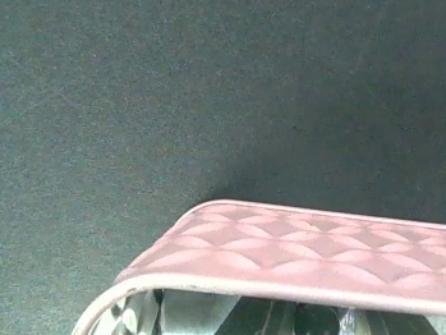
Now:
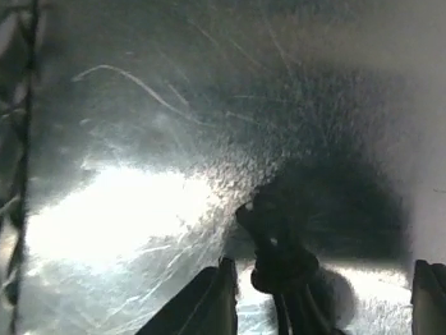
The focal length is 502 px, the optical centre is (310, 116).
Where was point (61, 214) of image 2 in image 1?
out of view
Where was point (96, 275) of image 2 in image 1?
out of view
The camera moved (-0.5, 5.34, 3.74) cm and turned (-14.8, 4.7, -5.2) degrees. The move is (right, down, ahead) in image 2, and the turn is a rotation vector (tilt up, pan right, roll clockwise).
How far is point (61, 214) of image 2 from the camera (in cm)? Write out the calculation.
Same point in image 1: out of view, so can't triangulate
Estimated depth ≈ 9.8 cm
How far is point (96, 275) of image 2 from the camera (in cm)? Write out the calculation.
Same point in image 1: out of view, so can't triangulate
Estimated depth ≈ 10.3 cm
